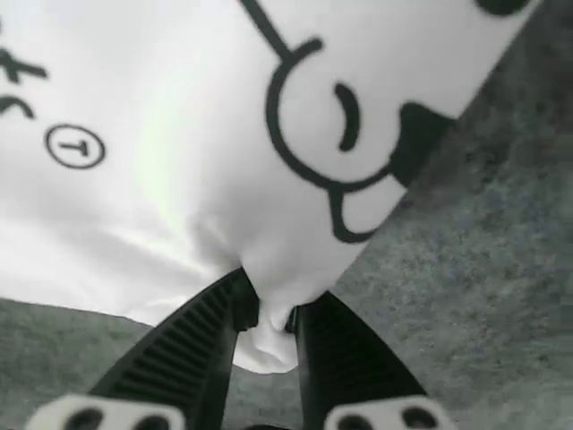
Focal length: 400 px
The estimated depth of the spot at pixel (x=514, y=81) from the camera is 9.6 centimeters.
The range from the camera to the spot at pixel (x=484, y=160) is 11.0 centimeters.
Between the spot at pixel (x=511, y=267) and the spot at pixel (x=538, y=40), the distance is 7.9 centimeters.
Along the optical axis, the spot at pixel (x=491, y=178) is offset behind the spot at pixel (x=538, y=40) by 2.6 centimeters.
